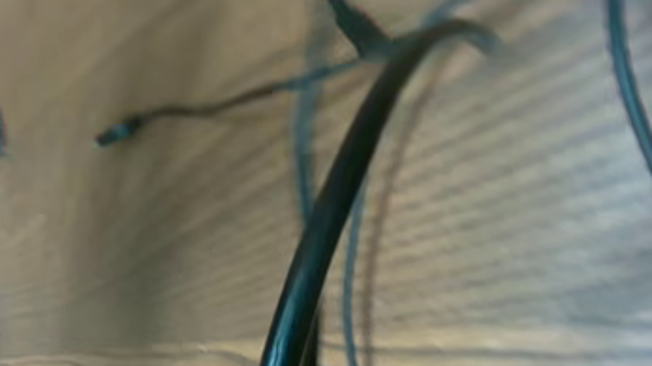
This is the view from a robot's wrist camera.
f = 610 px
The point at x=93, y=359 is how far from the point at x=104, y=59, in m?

0.227 m

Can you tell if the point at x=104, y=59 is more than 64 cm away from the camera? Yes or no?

no

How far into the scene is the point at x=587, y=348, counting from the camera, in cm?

21.9 cm

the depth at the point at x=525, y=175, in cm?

23.1 cm

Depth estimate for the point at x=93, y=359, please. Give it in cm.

45.1 cm

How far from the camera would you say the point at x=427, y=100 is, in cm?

25.7 cm

